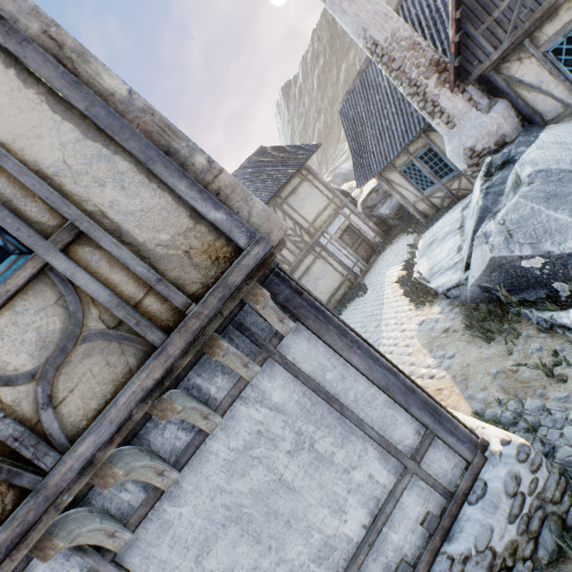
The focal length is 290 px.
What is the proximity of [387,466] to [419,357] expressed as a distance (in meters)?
4.30

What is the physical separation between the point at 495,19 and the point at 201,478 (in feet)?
30.5

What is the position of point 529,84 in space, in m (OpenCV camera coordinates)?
(5.43, -4.49, 6.38)

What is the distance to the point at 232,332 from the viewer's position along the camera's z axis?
2.54 m

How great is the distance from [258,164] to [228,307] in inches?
609

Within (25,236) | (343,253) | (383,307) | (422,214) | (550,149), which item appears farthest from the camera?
(343,253)

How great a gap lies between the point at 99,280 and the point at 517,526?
4.18 meters

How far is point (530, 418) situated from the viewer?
149 inches

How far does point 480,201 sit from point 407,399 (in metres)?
5.09

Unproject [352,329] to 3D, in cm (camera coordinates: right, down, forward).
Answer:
(65, 42, 280)

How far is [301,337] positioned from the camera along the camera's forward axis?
2.67 meters

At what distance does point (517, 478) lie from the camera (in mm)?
2756

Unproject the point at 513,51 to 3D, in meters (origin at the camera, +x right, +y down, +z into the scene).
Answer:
(4.89, -5.04, 6.15)

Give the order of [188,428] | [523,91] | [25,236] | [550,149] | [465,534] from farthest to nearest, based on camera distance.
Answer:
[523,91] → [550,149] → [465,534] → [188,428] → [25,236]

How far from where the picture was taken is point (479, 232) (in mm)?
5391

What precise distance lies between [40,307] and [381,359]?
2.73m

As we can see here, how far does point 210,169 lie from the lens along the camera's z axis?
2152mm

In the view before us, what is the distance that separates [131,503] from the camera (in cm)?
224

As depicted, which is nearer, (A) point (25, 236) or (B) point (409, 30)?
(A) point (25, 236)

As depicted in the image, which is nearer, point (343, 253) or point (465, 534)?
point (465, 534)

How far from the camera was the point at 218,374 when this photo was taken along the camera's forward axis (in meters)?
2.48

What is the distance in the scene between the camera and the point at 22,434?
163 cm

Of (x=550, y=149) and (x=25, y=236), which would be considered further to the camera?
(x=550, y=149)
